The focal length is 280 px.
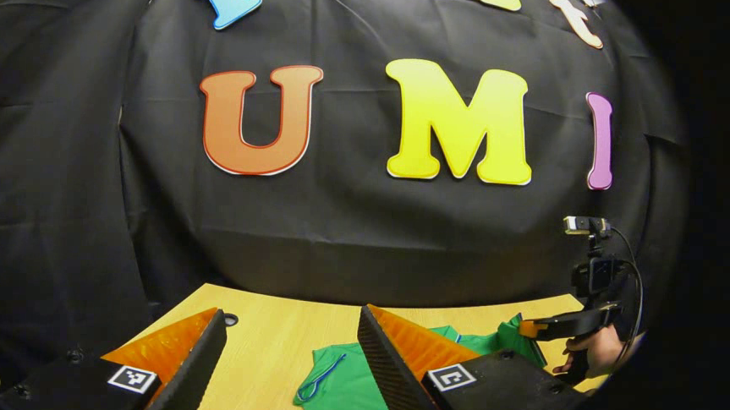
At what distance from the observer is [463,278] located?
57.7 cm

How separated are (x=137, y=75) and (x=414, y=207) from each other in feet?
2.599

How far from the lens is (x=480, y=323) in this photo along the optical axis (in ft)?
1.678

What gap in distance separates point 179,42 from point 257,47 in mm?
242

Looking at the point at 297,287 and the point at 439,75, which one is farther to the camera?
the point at 297,287

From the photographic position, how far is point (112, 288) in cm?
43.5

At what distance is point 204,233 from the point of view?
1.798ft

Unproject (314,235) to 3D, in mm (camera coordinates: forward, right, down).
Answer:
(558, -105, 73)

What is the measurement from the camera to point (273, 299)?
22.24 inches

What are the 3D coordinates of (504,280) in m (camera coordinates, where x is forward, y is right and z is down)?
(0.583, 0.357, 0.202)

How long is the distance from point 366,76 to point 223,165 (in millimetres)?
388

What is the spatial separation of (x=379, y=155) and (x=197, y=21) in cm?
68.0

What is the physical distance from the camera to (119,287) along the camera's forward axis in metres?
0.457

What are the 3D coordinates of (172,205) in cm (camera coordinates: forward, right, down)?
(52.7, -45.6, 0.3)

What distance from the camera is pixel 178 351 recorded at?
0.253ft

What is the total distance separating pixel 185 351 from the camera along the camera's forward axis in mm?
79

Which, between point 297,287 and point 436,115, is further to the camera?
point 297,287

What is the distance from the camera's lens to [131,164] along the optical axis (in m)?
0.488

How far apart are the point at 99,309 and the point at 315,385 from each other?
60.2 cm

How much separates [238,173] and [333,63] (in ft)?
1.156
